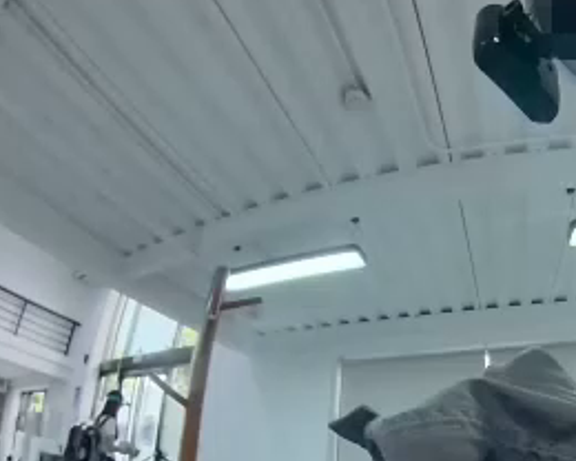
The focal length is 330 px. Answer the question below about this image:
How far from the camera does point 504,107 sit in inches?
58.71

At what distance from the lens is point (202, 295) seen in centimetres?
379.1

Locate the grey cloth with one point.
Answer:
(512, 455)

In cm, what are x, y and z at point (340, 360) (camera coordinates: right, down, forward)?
(51.9, 143.4, 365.8)

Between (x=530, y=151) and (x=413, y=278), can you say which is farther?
(x=413, y=278)

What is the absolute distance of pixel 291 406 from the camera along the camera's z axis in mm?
3648

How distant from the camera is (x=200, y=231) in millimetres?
2801

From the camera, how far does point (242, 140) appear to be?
6.933 ft

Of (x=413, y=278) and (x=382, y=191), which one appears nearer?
(x=382, y=191)

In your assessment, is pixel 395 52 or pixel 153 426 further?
pixel 153 426

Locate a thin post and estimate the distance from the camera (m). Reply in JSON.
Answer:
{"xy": [193, 426], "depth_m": 0.631}

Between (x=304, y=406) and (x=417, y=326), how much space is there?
1.591 metres

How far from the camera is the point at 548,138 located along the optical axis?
1.504m

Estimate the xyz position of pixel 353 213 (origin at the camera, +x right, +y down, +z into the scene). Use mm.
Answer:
(409, -116, 2260)

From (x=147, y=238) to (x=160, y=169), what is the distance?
854 millimetres

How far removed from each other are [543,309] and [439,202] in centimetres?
188.5

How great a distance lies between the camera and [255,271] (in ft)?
8.122

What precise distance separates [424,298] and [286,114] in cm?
214.4

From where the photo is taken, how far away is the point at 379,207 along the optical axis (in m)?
2.130
